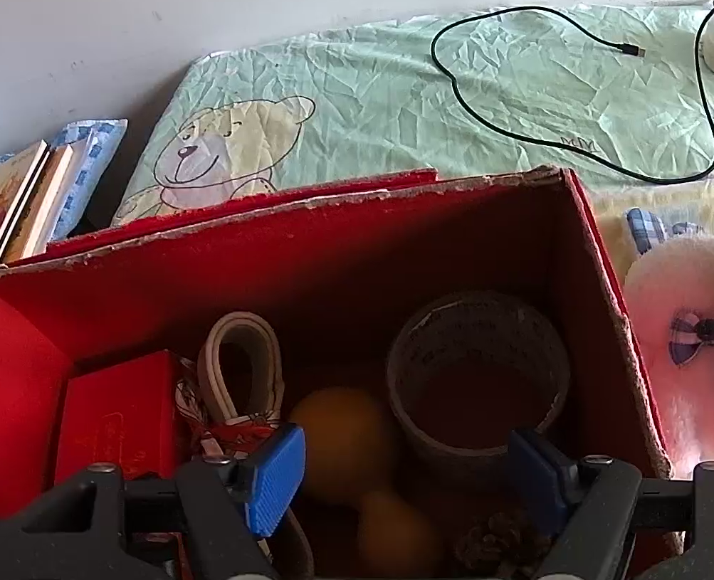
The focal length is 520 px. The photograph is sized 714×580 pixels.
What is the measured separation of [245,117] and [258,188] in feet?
0.375

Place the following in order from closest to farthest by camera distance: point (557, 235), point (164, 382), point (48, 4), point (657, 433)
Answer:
point (657, 433), point (557, 235), point (164, 382), point (48, 4)

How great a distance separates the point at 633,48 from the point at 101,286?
511 mm

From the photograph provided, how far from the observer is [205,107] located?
51.7 cm

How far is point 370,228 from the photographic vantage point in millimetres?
216

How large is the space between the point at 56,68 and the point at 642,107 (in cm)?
70.0

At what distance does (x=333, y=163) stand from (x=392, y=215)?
22.3cm

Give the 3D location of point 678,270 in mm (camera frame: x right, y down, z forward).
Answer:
(156, -10, 225)

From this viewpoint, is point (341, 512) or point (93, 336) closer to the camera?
point (341, 512)

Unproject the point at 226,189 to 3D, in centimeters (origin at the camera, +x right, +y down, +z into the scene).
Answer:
(-10.9, -8.3, 42.7)

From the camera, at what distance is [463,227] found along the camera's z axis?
0.215 m

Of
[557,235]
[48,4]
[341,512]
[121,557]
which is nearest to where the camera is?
[121,557]

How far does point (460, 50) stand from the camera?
491mm

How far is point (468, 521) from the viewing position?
0.719 ft

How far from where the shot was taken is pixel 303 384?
303 millimetres

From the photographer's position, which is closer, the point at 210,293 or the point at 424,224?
the point at 424,224

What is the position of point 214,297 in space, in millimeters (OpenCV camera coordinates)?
(-69, 3, 253)

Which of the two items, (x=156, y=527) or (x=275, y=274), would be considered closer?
(x=156, y=527)

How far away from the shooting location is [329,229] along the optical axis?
217 mm

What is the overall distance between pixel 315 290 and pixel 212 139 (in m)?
0.292

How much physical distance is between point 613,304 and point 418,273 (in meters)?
0.103

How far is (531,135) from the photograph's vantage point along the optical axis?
399mm

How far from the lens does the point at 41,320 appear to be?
26.6cm
